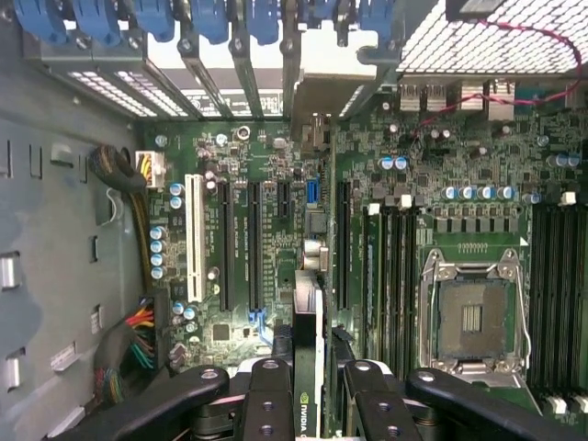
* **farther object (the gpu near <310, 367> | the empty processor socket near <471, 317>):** the empty processor socket
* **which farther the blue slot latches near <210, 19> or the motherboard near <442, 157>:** the motherboard
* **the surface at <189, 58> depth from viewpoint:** 0.14 metres
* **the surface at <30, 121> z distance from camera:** 0.15 metres
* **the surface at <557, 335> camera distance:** 0.26 metres
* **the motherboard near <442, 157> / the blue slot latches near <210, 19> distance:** 0.19 metres
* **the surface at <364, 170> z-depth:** 0.26 metres
